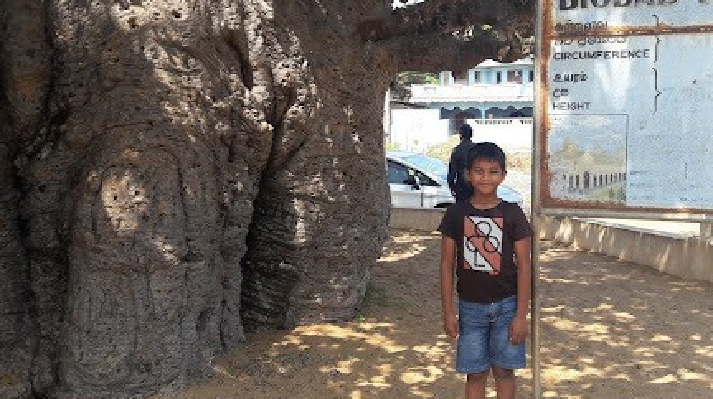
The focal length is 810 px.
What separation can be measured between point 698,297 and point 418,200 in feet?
21.1

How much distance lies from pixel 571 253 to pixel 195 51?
7.06 metres

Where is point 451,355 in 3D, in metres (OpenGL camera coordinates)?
(0.65, -1.05, -5.56)

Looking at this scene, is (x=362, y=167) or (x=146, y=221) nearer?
(x=146, y=221)

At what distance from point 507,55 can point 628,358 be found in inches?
137

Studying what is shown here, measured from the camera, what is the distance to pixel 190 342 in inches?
186

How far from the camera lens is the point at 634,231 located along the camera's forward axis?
975 centimetres

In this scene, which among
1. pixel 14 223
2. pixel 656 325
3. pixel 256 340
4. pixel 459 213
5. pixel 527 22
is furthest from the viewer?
pixel 527 22

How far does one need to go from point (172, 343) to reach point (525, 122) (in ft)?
110

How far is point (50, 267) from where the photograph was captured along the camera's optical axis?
4742 millimetres

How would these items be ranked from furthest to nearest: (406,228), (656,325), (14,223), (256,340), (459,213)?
(406,228) > (656,325) > (256,340) > (14,223) > (459,213)

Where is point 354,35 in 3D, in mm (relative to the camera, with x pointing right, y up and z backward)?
(-19, 1301, -6372)

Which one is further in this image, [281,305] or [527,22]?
[527,22]

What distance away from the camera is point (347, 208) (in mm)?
6010

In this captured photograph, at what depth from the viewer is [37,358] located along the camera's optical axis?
453cm

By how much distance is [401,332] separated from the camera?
600 centimetres

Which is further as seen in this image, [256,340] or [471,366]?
[256,340]

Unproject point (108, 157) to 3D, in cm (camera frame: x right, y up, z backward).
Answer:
(-137, 23, -450)

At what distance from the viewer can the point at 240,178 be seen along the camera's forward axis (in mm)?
5214

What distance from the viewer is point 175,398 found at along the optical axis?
4.49 metres

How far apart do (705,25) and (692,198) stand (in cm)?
81

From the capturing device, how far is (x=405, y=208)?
494 inches

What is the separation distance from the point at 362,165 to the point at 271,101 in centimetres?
105
